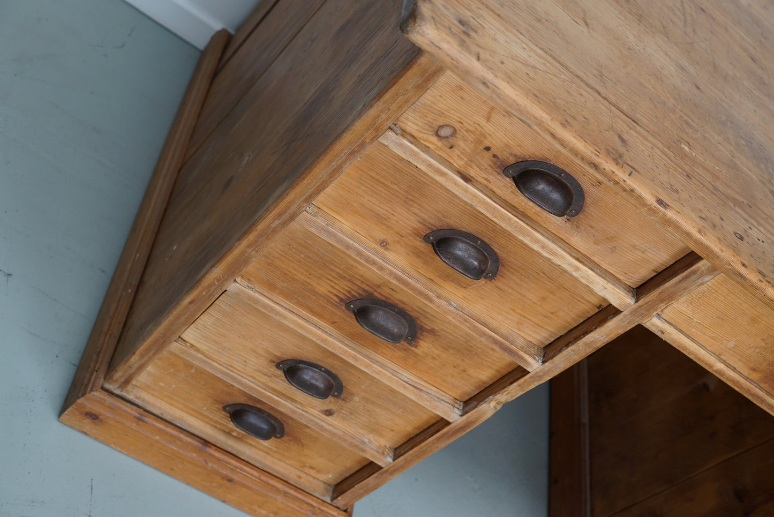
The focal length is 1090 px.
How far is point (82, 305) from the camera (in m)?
1.554
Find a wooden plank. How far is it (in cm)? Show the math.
Location: (539, 374)
Opposite edges: (335, 501), (713, 266)
Size in the image = √((713 − 335)² + (501 − 266)²) = 445 px
Actual size ≈ 52.0 cm
Distance from the camera = focal length × actual size ÷ size in the image = 1090 × 52.0 ÷ 445 = 127.4 cm
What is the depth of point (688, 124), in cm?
116.4
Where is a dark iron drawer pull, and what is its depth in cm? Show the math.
Location: (548, 187)
Opposite edges: (508, 165), (582, 207)
Size in the image = √((582 − 508)² + (207 − 165)²) = 85 px
Actual size ≈ 8.8 cm
Distance from the camera = focal length × actual size ÷ size in the image = 1090 × 8.8 ÷ 85 = 112.8 cm
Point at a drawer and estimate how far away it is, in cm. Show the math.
Location: (519, 142)
Opposite edges: (419, 100), (668, 264)
Size in the image = √((668 − 419)² + (264 − 100)²) = 298 px
Actual size ≈ 30.7 cm
Distance from the camera = focal length × actual size ÷ size in the image = 1090 × 30.7 ÷ 298 = 112.3 cm
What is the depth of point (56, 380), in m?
1.471
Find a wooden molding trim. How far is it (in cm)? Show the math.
Location: (143, 231)
Opposite edges: (62, 410), (224, 29)
Size in the image = √((224 − 62)² + (410 − 29)²) = 414 px
Actual size ≈ 61.2 cm
Distance from the camera = focal length × actual size ÷ size in the image = 1090 × 61.2 ÷ 414 = 161.1 cm
